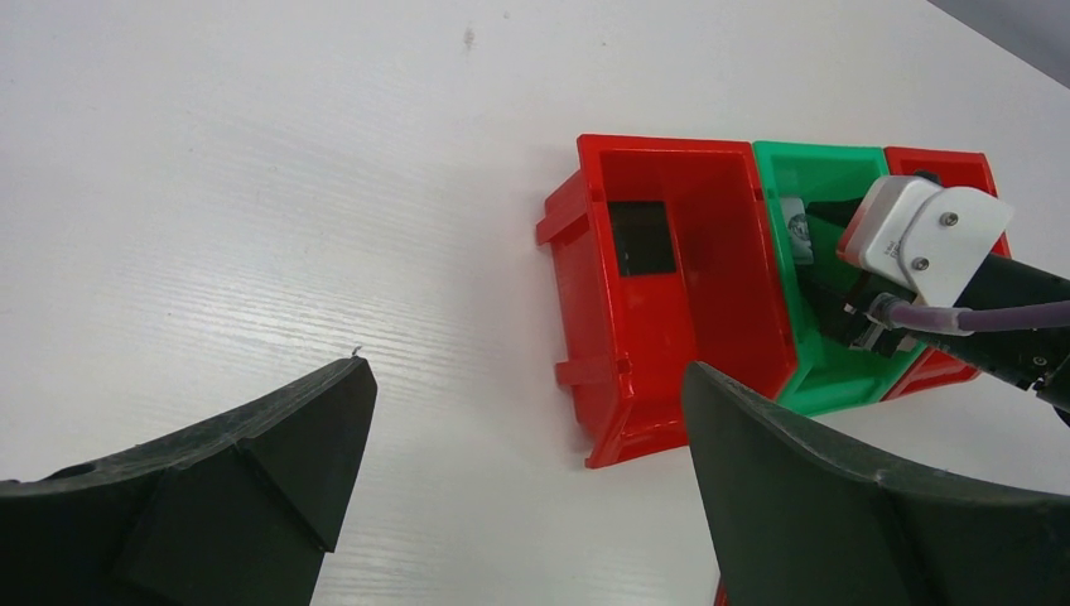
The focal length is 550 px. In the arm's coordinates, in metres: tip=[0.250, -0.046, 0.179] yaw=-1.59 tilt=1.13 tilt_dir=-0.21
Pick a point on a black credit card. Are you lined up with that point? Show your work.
Black credit card: pixel (641, 237)
Spot straight below the gripper: (422, 396)
Error right in the image ≈ 0.146 m
Error up in the image ≈ 0.112 m
Image right, in the arm's axes = (cos(yaw), sin(yaw)) = (cos(-1.59), sin(-1.59)) = (-0.019, -1.000)
Image up, in the arm's axes = (-sin(yaw), cos(yaw)) = (1.000, -0.019)
Move = error right × image right + error up × image up = 0.146 × (-0.019, -1.000) + 0.112 × (1.000, -0.019) = (0.109, -0.148) m
Goal = tip + move = (0.250, -0.046) + (0.109, -0.148) = (0.359, -0.194) m
Length of the move = √(0.109² + (-0.148)²) = 0.184 m
Lined up (within 0.02 m)? 0.184 ≥ 0.02, so no
